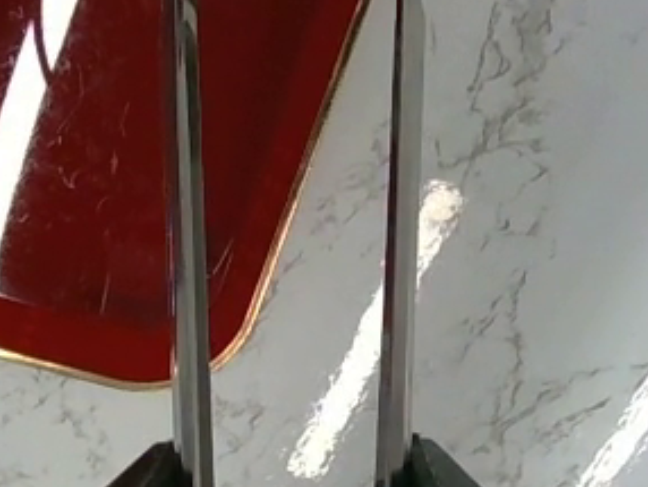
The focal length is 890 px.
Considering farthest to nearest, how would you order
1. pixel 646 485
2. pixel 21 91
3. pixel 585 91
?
pixel 646 485, pixel 585 91, pixel 21 91

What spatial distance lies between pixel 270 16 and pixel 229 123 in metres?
0.03

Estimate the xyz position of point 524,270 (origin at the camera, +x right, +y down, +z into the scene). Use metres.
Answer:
(0.057, 0.008, 0.257)

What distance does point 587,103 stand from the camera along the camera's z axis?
0.801ft

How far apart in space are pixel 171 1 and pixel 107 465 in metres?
0.13

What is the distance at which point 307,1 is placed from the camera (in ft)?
0.74

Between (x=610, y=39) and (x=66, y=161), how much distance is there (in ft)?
0.47

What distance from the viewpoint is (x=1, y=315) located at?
231 millimetres

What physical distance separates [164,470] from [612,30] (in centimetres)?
17.6

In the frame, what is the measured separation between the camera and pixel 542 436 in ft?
0.90

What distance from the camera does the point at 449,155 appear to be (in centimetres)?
24.4

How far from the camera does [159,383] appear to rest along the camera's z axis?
23.3 cm

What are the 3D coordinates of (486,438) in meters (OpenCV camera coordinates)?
(0.050, 0.061, 0.273)

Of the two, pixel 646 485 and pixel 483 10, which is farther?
pixel 646 485

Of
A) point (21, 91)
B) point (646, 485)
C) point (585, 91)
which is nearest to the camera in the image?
point (21, 91)

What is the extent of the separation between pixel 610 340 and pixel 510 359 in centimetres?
3.1

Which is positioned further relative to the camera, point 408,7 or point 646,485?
point 646,485

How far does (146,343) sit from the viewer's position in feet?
0.78

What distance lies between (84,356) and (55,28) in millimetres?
82

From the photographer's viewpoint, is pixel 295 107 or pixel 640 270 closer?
pixel 295 107

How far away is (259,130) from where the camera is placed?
231 mm

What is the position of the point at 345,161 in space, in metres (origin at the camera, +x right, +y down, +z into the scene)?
(0.006, -0.021, 0.241)

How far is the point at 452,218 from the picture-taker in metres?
0.25
